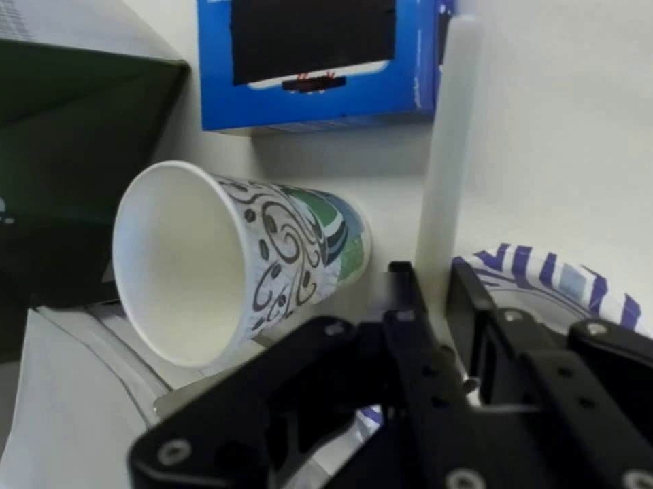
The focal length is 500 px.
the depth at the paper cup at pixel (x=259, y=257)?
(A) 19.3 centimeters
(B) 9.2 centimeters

(A) 19.3 centimeters

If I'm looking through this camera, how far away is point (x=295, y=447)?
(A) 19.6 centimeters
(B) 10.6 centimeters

(B) 10.6 centimeters

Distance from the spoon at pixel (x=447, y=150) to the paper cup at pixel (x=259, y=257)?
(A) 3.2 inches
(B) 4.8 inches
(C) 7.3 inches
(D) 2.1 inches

(A) 3.2 inches

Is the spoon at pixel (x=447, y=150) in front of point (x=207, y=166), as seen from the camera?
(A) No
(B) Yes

(B) Yes

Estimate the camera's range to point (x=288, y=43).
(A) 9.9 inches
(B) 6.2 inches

(A) 9.9 inches

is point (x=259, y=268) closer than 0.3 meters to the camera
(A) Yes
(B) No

(A) Yes

